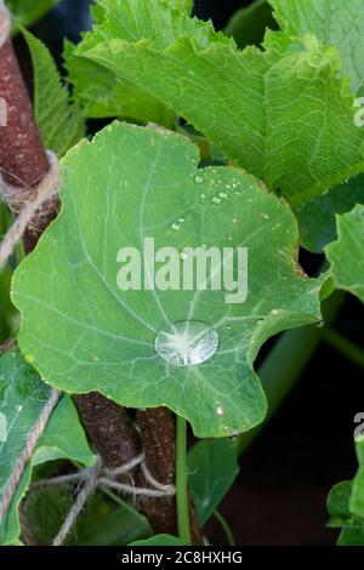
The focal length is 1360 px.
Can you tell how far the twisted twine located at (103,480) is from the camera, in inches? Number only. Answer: 16.5
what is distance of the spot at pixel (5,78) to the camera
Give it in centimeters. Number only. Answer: 36.0
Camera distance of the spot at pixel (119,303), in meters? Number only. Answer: 0.389
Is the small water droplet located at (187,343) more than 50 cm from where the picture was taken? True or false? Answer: false
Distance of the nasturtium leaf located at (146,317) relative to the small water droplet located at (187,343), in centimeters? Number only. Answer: 1.5
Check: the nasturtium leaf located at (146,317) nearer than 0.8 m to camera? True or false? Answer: true
